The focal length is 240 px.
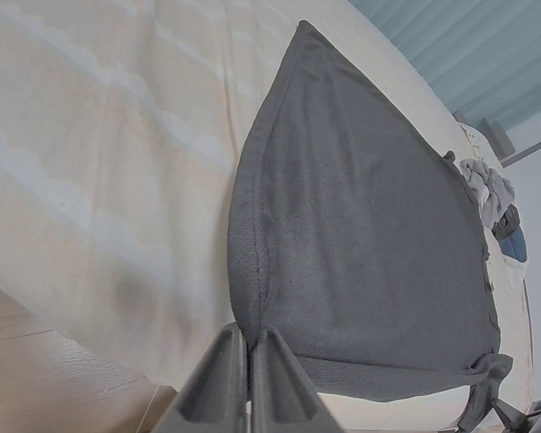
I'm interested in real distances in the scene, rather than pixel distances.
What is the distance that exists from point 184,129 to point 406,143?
1.096ft

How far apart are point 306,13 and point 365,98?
226mm

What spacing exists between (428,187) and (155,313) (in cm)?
37.2

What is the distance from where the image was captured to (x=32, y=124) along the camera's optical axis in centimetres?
8.3

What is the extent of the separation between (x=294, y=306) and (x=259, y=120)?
13.0 cm

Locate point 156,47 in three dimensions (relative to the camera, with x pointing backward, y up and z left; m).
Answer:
(-0.144, 0.125, 0.082)

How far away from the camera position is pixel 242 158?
15.1 cm

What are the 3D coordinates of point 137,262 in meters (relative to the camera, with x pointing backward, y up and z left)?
(-0.101, -0.022, 0.061)

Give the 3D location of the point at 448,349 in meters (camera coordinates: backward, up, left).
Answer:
(-0.233, -0.156, -0.211)

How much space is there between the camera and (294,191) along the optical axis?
0.165m

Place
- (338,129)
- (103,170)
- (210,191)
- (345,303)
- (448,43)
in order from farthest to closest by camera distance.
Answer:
(448,43) > (338,129) > (345,303) > (210,191) > (103,170)

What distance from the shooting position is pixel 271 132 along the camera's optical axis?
0.171 meters

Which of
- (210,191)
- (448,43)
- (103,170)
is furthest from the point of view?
(448,43)

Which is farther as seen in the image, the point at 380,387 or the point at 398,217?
the point at 398,217

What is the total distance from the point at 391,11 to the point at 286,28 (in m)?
1.496

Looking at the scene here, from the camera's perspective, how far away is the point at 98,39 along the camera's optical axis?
0.117 metres

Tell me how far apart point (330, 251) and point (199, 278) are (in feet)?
0.299

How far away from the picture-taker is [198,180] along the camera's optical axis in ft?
0.433

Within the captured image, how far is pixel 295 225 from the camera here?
0.155 metres

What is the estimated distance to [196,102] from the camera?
5.89 inches

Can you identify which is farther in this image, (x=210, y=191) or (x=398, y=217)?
(x=398, y=217)

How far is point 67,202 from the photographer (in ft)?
0.289

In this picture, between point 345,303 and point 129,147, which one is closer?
point 129,147
